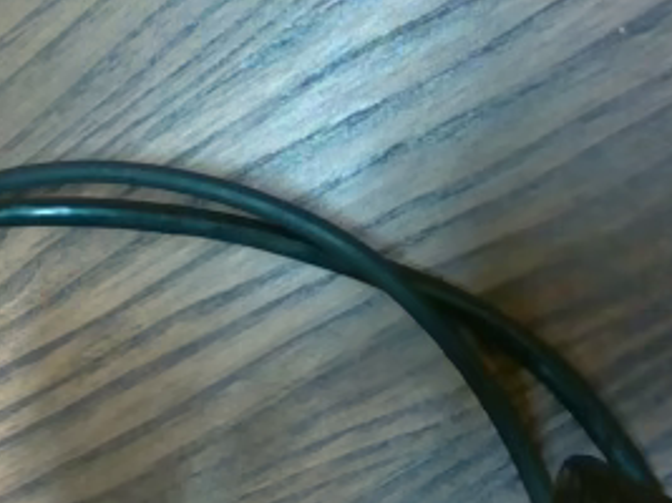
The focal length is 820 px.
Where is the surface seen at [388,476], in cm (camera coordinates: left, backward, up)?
(-0.8, -14.7, -3.8)

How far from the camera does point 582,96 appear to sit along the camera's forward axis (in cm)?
13.8

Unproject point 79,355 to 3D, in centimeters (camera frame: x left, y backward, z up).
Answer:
(4.9, -15.2, -2.0)

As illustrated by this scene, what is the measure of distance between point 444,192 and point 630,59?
0.113 feet

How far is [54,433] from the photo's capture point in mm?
154

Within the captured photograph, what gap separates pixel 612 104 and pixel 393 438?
2.54 inches

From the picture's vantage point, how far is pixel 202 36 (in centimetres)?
14.4

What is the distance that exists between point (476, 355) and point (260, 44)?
0.064 metres

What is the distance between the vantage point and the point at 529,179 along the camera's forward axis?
0.140m

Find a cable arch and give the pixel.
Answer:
(114, 199)

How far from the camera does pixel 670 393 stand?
5.53 inches

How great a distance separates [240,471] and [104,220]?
0.170 ft

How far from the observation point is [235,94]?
0.145 meters

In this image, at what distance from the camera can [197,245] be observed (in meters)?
0.148

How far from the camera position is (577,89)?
5.44 inches
